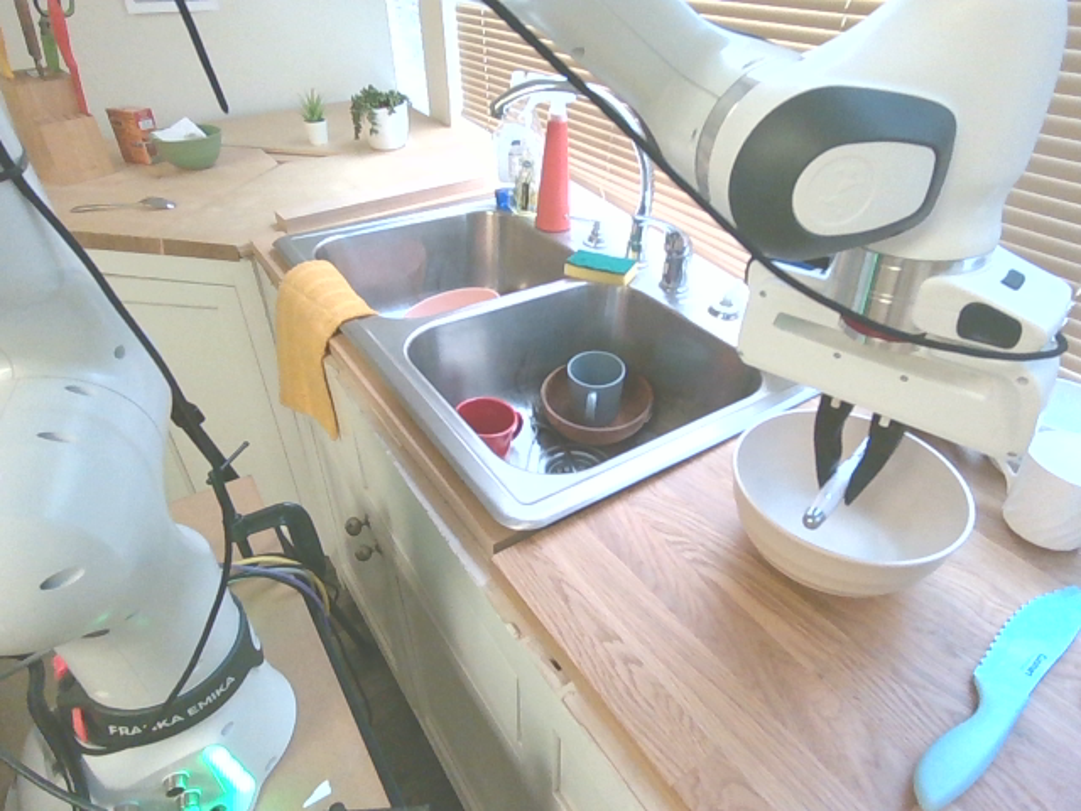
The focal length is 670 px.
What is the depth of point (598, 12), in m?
0.362
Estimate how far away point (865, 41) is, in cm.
31.0
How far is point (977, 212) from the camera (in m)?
0.352
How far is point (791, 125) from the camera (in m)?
0.305
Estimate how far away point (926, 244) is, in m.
0.362
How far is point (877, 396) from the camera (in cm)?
45.1
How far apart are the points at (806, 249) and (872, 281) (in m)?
0.075
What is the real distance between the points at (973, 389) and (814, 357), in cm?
9.9
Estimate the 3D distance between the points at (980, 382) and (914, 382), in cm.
3.6
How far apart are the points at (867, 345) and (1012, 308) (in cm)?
9.3
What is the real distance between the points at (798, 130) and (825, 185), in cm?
2.9
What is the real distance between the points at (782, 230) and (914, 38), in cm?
10.0
